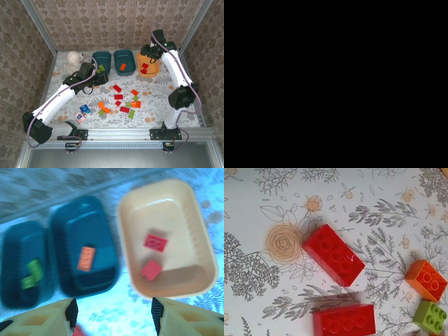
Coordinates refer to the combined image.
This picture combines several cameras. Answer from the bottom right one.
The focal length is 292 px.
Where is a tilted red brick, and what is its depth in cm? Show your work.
Pixel: (333, 254)
Edge pixels: (312, 232), (355, 277)
Span in pixels = √((355 - 312)² + (277 - 232)²) = 62 px
Physical span ≈ 6.7 cm
Distance = focal length · physical span / span in pixels = 292 · 6.7 / 62 = 31.6 cm
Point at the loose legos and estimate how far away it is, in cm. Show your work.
Pixel: (344, 323)
Edge pixels: (313, 328), (374, 320)
Span in pixels = √((374 - 313)² + (328 - 320)²) = 62 px
Physical span ≈ 6.6 cm
Distance = focal length · physical span / span in pixels = 292 · 6.6 / 62 = 31.1 cm
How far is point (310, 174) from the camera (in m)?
0.33
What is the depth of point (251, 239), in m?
0.29
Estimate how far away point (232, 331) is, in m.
0.27
